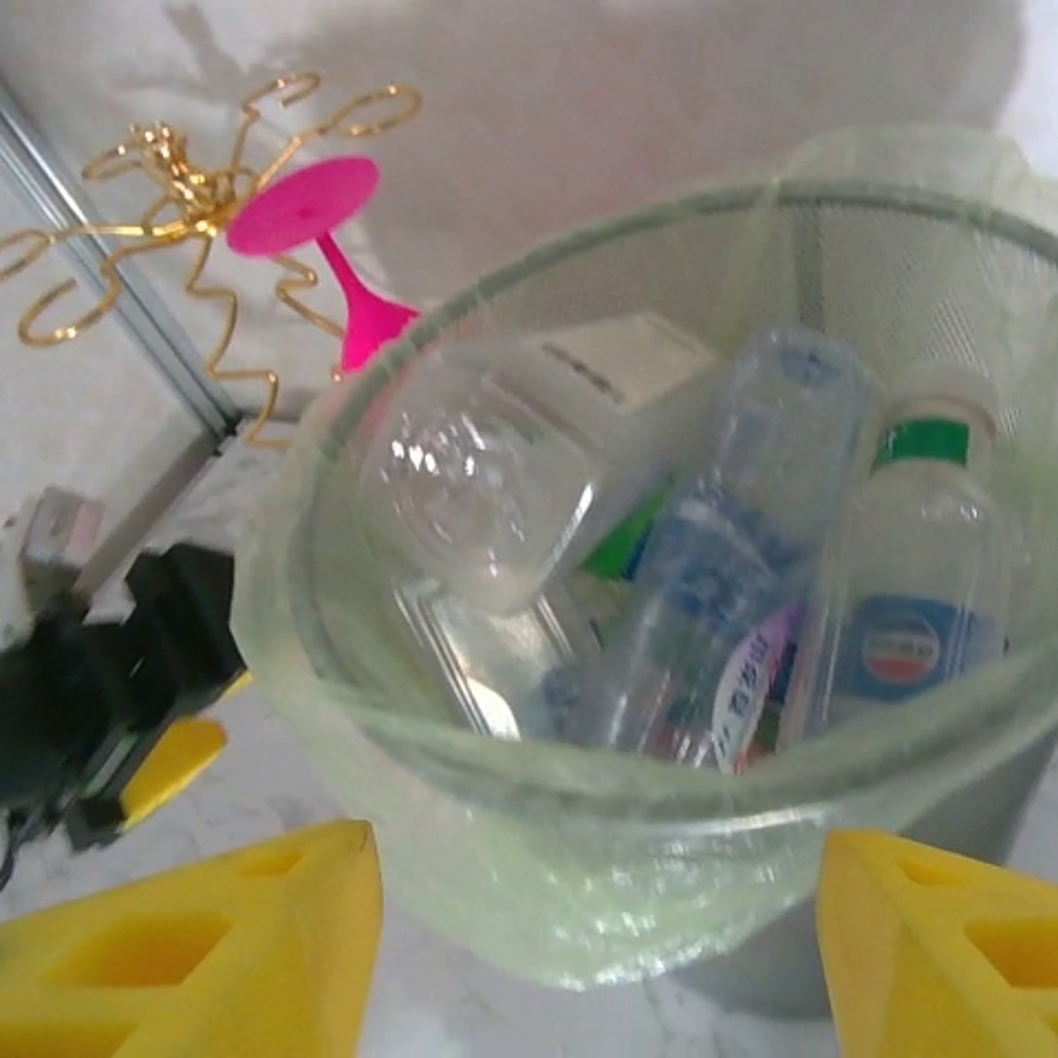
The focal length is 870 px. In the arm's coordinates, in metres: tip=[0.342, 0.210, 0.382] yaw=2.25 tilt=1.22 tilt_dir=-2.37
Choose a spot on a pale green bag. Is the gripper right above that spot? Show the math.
Pale green bag: at (583, 869)
Going straight down, the gripper lands: below the image
Error right in the image ~ -0.026 m
Error up in the image ~ 0.039 m
Image right, in the arm's axes = (cos(yaw), sin(yaw)) = (cos(2.25), sin(2.25)) = (-0.628, 0.778)
Image up, in the arm's axes = (-sin(yaw), cos(yaw)) = (-0.778, -0.628)
Move = error right * image right + error up * image up = -0.026 * (-0.628, 0.778) + 0.039 * (-0.778, -0.628) = (-0.014, -0.045) m
Goal = tip + move = (0.342, 0.210) + (-0.014, -0.045) = (0.328, 0.165) m
Length of the move = sqrt((-0.014)**2 + (-0.045)**2) = 0.047 m
Lined up (within 0.02 m)? 0.047 >= 0.02, so no
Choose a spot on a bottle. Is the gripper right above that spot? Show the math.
Bottle: at (679, 677)
Going straight down, the gripper lands: below the image
Error right in the image ~ -0.006 m
Error up in the image ~ 0.107 m
Image right, in the arm's axes = (cos(yaw), sin(yaw)) = (cos(2.25), sin(2.25)) = (-0.628, 0.778)
Image up, in the arm's axes = (-sin(yaw), cos(yaw)) = (-0.778, -0.628)
Move = error right * image right + error up * image up = -0.006 * (-0.628, 0.778) + 0.107 * (-0.778, -0.628) = (-0.079, -0.072) m
Goal = tip + move = (0.342, 0.210) + (-0.079, -0.072) = (0.263, 0.138) m
Length of the move = sqrt((-0.079)**2 + (-0.072)**2) = 0.107 m
Lined up (within 0.02 m)? 0.107 >= 0.02, so no
